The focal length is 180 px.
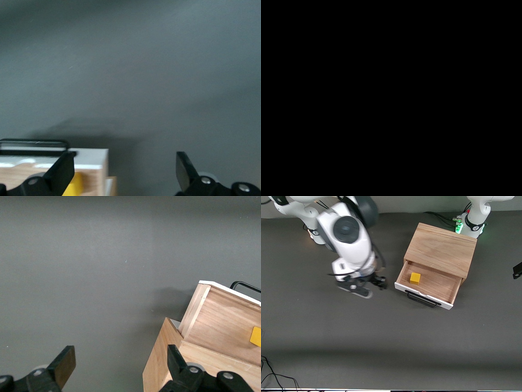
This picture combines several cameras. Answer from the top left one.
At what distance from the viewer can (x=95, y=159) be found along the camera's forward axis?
0.392 metres

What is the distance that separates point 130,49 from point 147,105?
0.169 meters

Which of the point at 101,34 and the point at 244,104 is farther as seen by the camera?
the point at 244,104

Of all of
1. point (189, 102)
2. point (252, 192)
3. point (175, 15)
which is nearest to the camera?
point (252, 192)

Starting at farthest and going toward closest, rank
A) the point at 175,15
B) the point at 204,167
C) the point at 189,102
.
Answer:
the point at 204,167
the point at 189,102
the point at 175,15

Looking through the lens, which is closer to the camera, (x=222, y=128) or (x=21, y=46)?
(x=21, y=46)

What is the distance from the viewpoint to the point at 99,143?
53.8cm

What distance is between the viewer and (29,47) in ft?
1.609

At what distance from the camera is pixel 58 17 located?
1.564 ft

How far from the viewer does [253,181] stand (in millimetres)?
559

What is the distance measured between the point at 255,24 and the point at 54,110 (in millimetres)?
626

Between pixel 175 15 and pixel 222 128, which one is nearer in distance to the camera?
pixel 175 15

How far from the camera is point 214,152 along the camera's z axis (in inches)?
21.33

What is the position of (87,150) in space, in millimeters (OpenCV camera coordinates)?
(-106, 129, 434)

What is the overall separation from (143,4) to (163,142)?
1.313ft

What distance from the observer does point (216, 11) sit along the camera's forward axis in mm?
472

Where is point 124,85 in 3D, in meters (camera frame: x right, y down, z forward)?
(-0.016, -0.037, 0.507)

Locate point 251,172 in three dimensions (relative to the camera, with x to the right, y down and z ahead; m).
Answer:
(0.389, 0.240, 0.554)

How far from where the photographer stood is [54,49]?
49.1 centimetres

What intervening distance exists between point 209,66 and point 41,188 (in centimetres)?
50.5

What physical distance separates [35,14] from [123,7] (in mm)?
242

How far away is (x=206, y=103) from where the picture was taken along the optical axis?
0.516 metres

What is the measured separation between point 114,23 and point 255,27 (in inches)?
15.60
